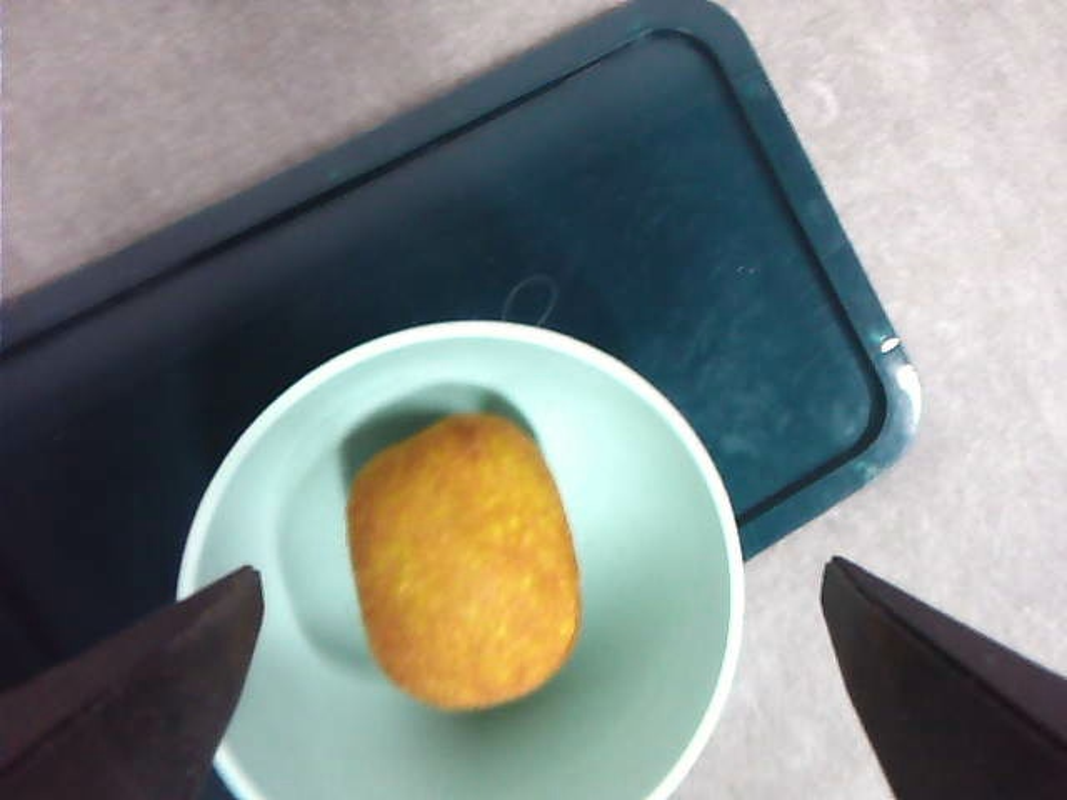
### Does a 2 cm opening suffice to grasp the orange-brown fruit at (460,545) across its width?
No

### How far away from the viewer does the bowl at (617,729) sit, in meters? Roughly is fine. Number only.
0.19

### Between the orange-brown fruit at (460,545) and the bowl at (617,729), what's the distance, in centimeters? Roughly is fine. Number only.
6

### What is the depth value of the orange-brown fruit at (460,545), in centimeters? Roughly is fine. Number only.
18

